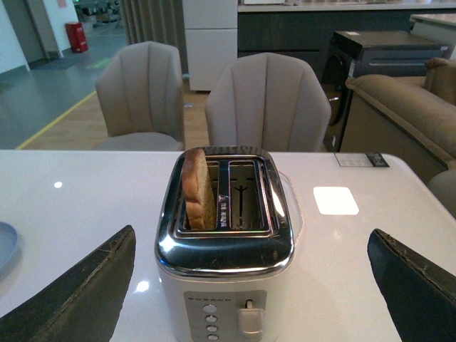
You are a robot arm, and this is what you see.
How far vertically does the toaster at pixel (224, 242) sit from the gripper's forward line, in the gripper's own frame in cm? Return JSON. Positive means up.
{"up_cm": -14.0}
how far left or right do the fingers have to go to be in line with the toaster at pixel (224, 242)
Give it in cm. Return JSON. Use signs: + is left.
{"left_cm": 1.2}
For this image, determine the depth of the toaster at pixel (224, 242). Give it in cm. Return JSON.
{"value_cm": 29.5}
